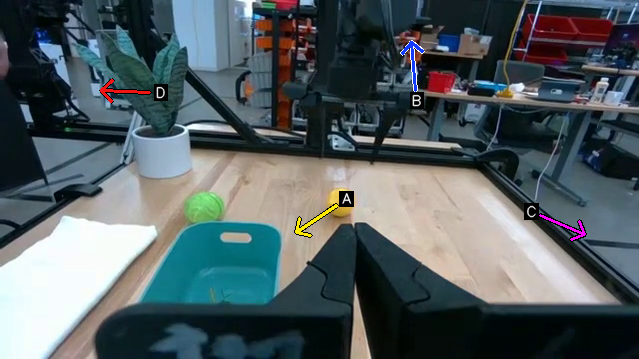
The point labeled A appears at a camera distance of 0.46 metres.
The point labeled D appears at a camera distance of 3.34 metres.
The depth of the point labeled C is 2.19 metres.
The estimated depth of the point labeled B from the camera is 2.17 metres.
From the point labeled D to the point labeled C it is 4.45 metres.
